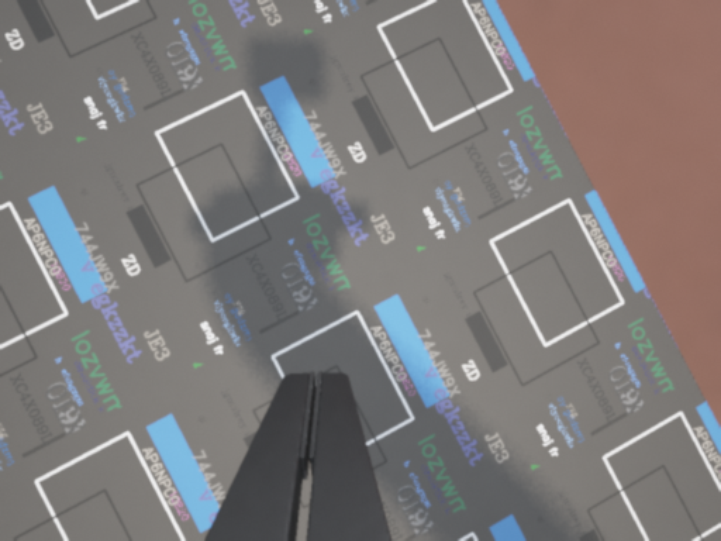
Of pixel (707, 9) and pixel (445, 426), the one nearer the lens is pixel (445, 426).
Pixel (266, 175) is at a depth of 11.7 in.
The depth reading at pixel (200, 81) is 11.7 in.
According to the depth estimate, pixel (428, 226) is 11.9 in from the camera.
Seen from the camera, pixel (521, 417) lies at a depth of 11.9 in.
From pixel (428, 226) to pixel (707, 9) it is 15.0 in.
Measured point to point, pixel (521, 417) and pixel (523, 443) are 0.6 in apart.
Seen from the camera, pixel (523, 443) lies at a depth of 11.9 in.
